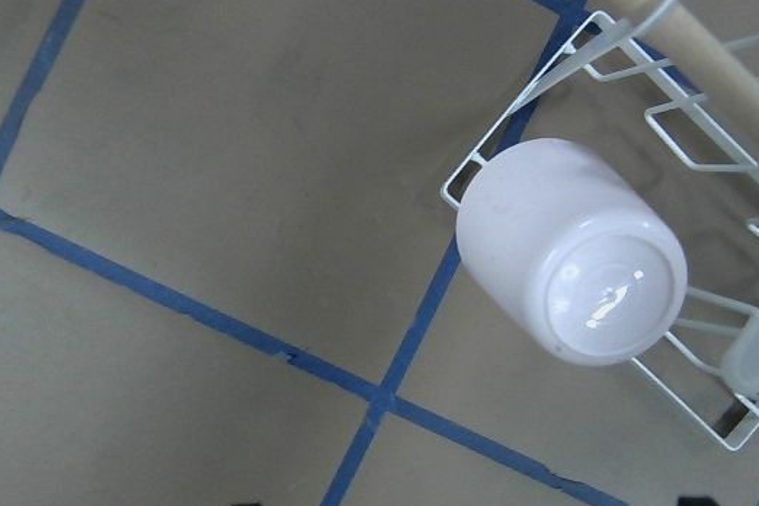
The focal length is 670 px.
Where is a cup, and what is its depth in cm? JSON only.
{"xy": [579, 260], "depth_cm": 21.8}
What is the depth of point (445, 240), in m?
0.37
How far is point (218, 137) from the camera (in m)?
0.36
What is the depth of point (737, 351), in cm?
23.1
